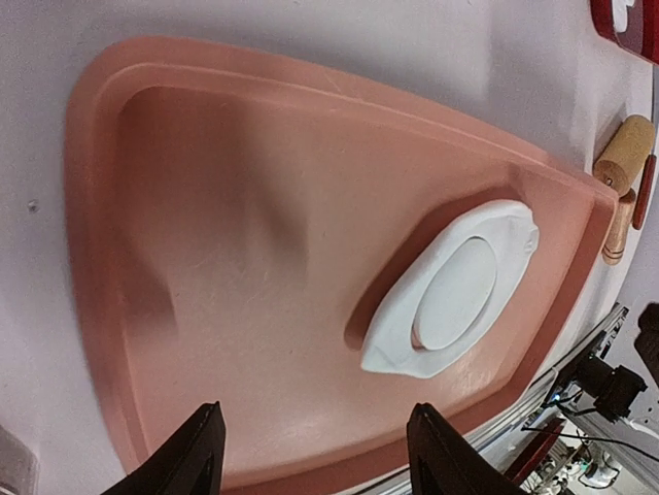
(1) Which direction, left or right, do you sweep the wooden rolling pin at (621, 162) to get it farther from the gripper, as the camera sees it? Format: JSON
Solution: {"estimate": "right"}
(2) Which direction, right or left, do you sweep the wooden rolling pin to get it farther from the gripper, as the camera sees it? Format: JSON
Solution: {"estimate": "right"}
